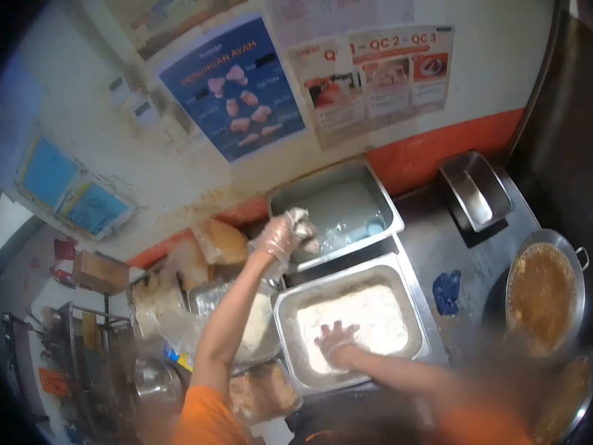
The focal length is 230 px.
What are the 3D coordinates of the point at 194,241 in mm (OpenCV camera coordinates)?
(-332, 59, 685)

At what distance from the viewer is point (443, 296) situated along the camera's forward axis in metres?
0.647

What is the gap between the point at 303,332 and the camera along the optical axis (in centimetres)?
58.5

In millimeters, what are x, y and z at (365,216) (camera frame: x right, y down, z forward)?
(206, -18, 656)

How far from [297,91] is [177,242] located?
59.8 centimetres

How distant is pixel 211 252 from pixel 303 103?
1.502 feet

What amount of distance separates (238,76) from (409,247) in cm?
81.7

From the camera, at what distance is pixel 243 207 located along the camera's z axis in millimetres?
702

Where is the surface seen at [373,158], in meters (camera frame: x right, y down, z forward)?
(0.236, -0.201, 0.663)

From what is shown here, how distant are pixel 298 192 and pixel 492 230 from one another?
0.805m

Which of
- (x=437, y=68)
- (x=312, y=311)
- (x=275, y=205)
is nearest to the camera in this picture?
(x=437, y=68)

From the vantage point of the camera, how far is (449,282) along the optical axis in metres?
0.651

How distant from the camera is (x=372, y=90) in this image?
1.456 feet

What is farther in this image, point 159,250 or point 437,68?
point 159,250

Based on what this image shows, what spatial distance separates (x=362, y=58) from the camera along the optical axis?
369 millimetres

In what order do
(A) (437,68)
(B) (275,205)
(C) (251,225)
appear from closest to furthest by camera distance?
(A) (437,68) < (B) (275,205) < (C) (251,225)

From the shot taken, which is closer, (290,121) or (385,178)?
(290,121)

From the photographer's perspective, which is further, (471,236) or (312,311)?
(471,236)

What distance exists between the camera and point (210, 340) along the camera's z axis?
33.0cm

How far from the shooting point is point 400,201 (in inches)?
33.35

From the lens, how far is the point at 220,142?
1.568 feet

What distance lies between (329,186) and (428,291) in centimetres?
53.3

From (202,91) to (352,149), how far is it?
433 millimetres
